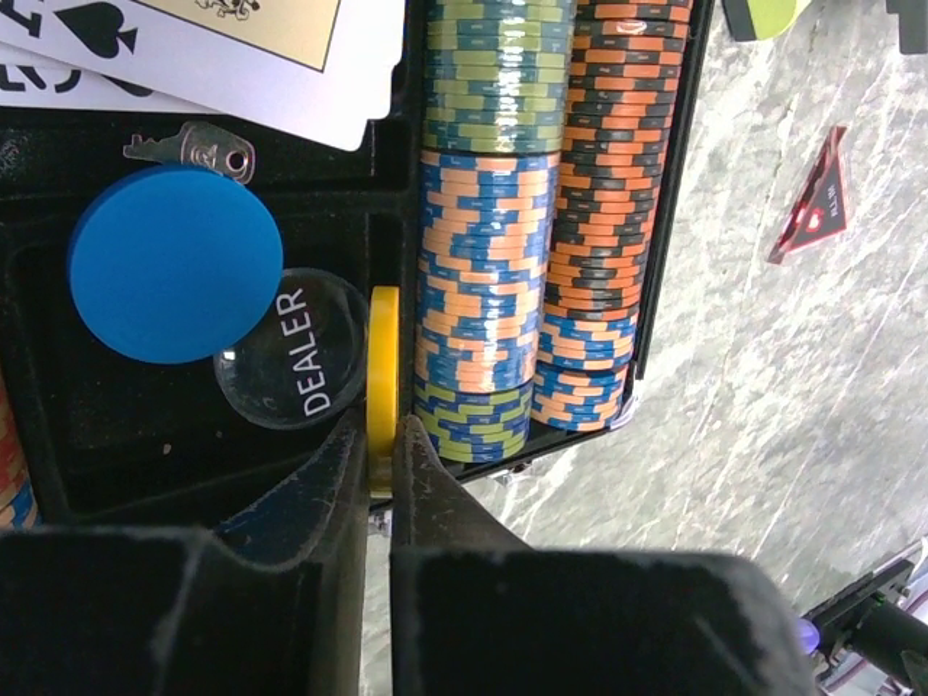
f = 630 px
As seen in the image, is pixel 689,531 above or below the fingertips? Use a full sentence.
Pixel 689,531 appears below the fingertips in the image.

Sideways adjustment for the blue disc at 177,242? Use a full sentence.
Measured sideways from the fingers, the position of the blue disc at 177,242 is 4.9 cm left.

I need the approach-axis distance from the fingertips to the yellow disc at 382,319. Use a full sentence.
Along the gripper's pointing direction, the yellow disc at 382,319 lies ahead of the fingertips by 0.6 cm.

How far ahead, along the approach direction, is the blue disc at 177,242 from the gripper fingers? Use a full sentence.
Depth-wise, along the approach, the blue disc at 177,242 lies in front of the fingers by 2.9 cm.

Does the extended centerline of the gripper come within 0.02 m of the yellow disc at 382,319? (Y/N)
N

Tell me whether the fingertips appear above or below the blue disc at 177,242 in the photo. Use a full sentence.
The fingertips appear below the blue disc at 177,242 in the photo.

